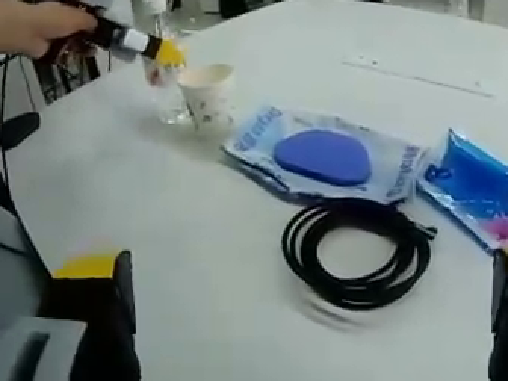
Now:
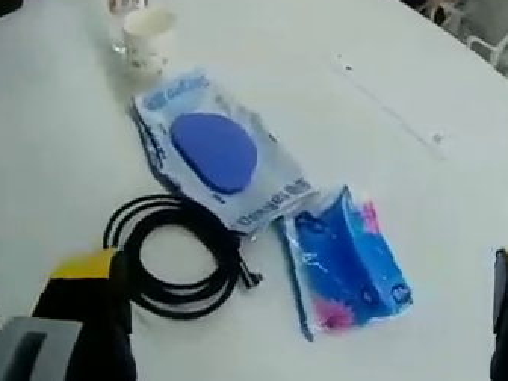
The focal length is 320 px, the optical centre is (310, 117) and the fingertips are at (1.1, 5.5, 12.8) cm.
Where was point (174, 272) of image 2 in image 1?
[362, 267]
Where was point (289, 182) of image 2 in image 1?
[402, 151]
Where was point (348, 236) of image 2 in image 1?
[476, 162]
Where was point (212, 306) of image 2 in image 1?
[415, 273]
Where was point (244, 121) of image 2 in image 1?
[330, 127]
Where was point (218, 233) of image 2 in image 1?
[380, 213]
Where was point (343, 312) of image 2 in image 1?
out of view
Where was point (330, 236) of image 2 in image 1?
[460, 172]
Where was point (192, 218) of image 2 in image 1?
[347, 215]
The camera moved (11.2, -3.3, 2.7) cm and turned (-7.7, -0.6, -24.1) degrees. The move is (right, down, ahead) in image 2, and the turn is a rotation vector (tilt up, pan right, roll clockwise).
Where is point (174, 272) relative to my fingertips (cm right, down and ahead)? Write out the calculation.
Same point in image 1: (362, 267)
Lens distortion: too large to triangulate
Depth by eye ≈ 22.6 cm
Right of the camera ≈ -11.3 cm
Down from the camera ≈ 12.9 cm
Offset = (right, down, depth) - fingertips = (-11.3, 12.9, 22.6) - (1.1, 5.5, 12.8) = (-12.4, 7.4, 9.8) cm
Is that point where the fingertips would close? no
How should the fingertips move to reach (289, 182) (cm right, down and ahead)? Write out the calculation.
Same point in image 1: (402, 151)
Lens distortion: small
With the camera's turn undone = (402, 151) rotated by (7.7, 0.6, 24.1) degrees = (391, 144)
Parallax in x = 391 - 289 = 102 px
Pixels from centre = 391 - 310 = 81 px
Depth = (focal length · move right - pixels from centre · move ahead) / parallax = (320 · 11.2 - 81 · 2.7) / 102 = (3584 - 218.7) / 102 = 3365.3 / 102 = 33.0 cm
Right of the camera = (x - centre x) · depth / focal length = (289 - 310) · 33.0 / 320 = -2.2 cm
Down from the camera = (y - centre y) · depth / focal length = (182 - 117) · 33.0 / 320 = 6.7 cm
Offset = (right, down, depth) - fingertips = (-2.2, 6.7, 33.0) - (1.1, 5.5, 12.8) = (-3.3, 1.2, 20.2) cm
Is that point where the fingertips would close? no
